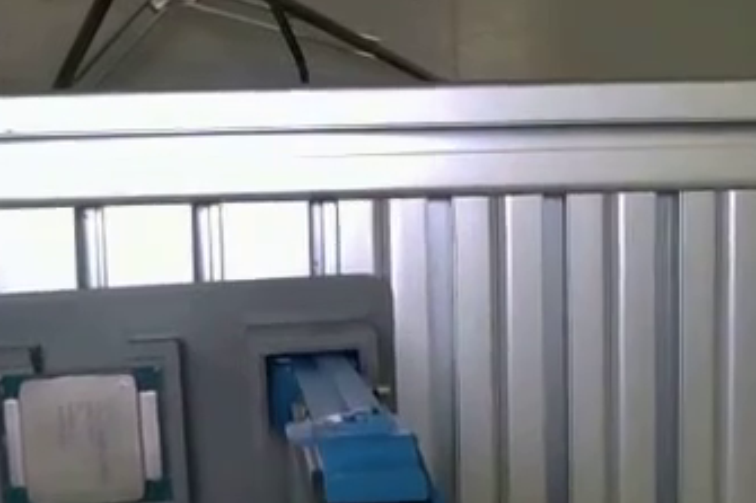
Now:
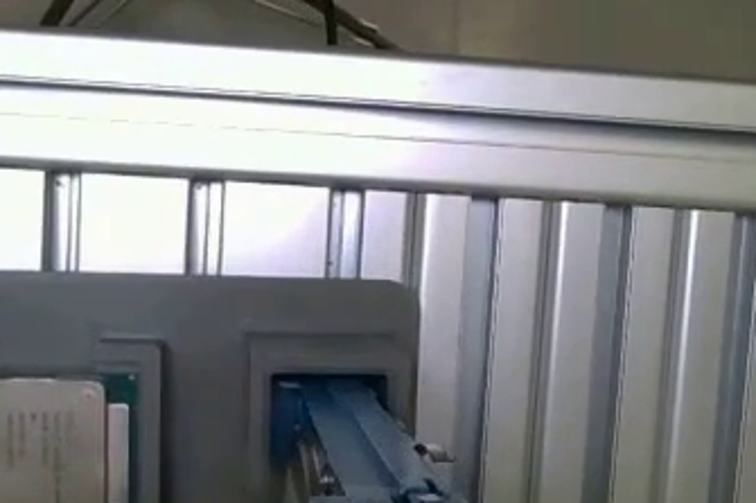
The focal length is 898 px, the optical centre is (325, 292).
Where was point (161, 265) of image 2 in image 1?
[174, 276]
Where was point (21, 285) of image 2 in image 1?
[61, 302]
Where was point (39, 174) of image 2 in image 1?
[69, 210]
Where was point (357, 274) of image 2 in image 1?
[338, 270]
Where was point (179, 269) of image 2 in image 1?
[189, 278]
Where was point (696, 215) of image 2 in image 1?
[622, 197]
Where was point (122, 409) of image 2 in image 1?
[151, 395]
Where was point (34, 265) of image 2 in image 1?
[71, 284]
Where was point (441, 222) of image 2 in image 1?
[404, 221]
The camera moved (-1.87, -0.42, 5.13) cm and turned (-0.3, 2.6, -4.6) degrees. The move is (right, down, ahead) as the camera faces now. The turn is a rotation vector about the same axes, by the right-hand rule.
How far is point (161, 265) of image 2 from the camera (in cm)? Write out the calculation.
Match in image 1: (174, 276)
Lens distortion: small
Without the rotation = (174, 276) rotated by (0.3, -2.6, 4.6) degrees = (134, 257)
Disparity in x = 134 - 161 = -27 px
Pixels from centre = 134 - 325 = -191 px
Depth = (focal length * move right - pixels from centre * move ahead) / disparity = (898 * (-1.87) - (-191) * 5.13) / (-27) = (-1679.26 - (-979.83)) / (-27) = -699.43 / (-27) = 25.9 cm
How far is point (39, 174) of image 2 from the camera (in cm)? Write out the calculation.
Match in image 1: (69, 210)
Lens distortion: small
Without the rotation = (69, 210) rotated by (0.3, -2.6, 4.6) degrees = (32, 182)
Disparity in y = 182 - 174 = 8 px, too small to triangulate
Depth by eye ~ 25.0 cm
